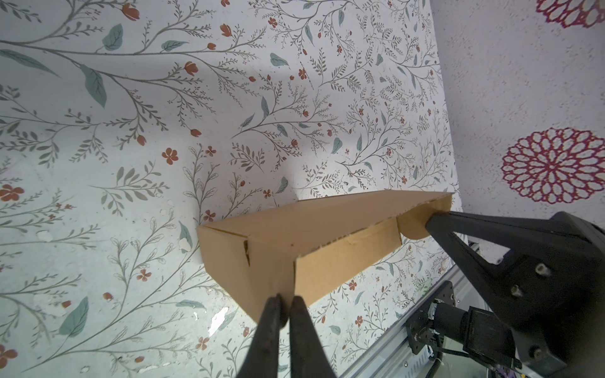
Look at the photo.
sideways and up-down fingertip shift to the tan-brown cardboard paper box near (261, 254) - 14 millimeters left, 9 millimeters up.
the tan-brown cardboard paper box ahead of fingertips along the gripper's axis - 21 millimeters.
